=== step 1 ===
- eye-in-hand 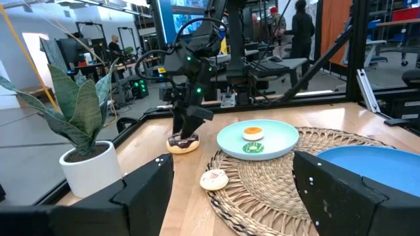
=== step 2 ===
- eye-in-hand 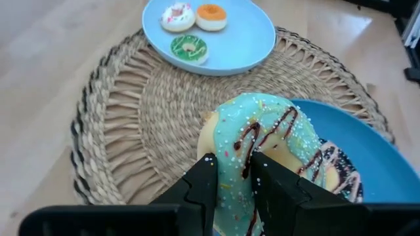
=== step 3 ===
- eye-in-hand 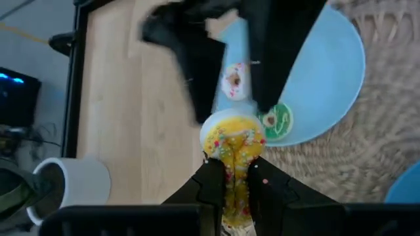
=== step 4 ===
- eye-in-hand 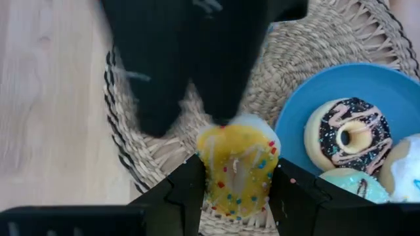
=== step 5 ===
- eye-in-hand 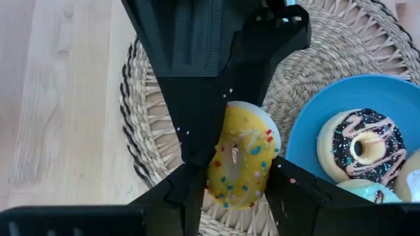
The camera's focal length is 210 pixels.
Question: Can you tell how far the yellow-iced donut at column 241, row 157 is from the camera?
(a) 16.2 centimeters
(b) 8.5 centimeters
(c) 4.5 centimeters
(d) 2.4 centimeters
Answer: (b) 8.5 centimeters

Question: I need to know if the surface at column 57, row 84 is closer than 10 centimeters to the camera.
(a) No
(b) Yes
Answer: (a) No

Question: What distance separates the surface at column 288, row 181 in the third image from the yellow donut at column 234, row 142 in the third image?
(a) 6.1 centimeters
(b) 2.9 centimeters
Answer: (b) 2.9 centimeters

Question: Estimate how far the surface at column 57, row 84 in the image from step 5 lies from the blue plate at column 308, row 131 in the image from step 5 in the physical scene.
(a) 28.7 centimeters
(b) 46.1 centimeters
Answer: (a) 28.7 centimeters

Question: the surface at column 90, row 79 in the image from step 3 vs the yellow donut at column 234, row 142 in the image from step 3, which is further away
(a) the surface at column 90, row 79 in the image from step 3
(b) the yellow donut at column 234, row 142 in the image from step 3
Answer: (a) the surface at column 90, row 79 in the image from step 3

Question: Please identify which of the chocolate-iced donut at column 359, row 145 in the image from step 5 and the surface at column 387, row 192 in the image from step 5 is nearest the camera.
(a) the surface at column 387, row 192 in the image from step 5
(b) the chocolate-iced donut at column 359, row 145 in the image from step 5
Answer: (a) the surface at column 387, row 192 in the image from step 5

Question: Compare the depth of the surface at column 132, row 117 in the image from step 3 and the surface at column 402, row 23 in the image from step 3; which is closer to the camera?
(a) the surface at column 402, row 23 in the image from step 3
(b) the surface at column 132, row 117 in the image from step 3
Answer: (a) the surface at column 402, row 23 in the image from step 3

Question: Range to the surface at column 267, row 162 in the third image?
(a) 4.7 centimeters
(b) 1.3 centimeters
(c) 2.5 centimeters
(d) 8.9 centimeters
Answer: (d) 8.9 centimeters

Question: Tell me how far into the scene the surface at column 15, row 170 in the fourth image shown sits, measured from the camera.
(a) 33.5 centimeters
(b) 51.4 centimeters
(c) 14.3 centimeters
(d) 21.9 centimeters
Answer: (d) 21.9 centimeters

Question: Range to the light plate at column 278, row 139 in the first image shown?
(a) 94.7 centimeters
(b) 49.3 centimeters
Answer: (b) 49.3 centimeters

